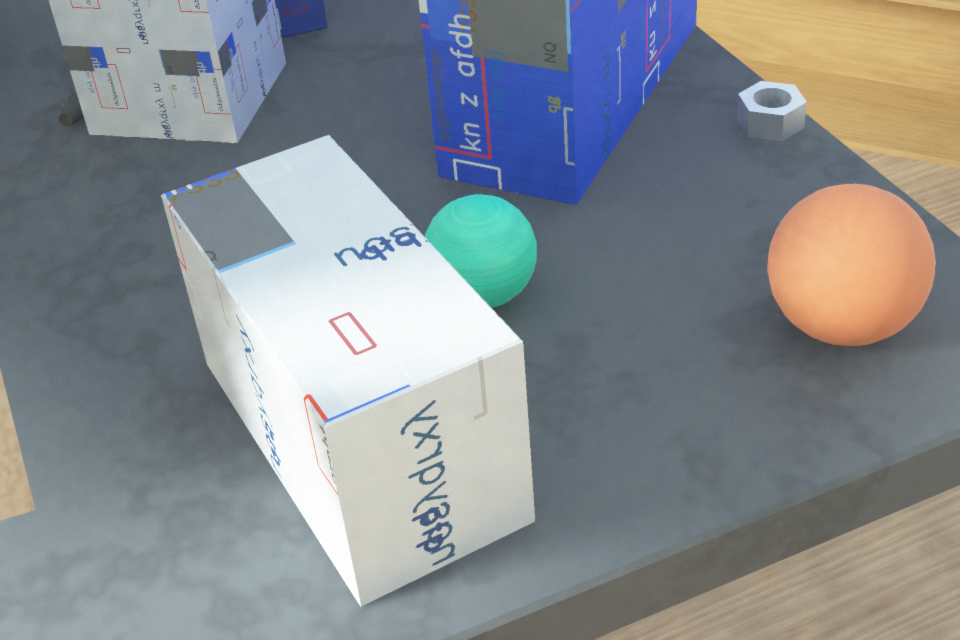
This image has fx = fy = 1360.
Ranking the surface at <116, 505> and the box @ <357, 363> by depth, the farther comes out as the surface at <116, 505>.
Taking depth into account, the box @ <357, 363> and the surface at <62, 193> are 0.272 m apart.
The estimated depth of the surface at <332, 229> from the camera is 0.430 m.
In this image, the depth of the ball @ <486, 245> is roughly 0.488 m.
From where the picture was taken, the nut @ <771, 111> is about 0.582 m away.
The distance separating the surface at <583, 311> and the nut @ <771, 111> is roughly 0.141 m.
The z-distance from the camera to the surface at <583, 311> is 0.512 m.
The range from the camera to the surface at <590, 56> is 0.537 m.
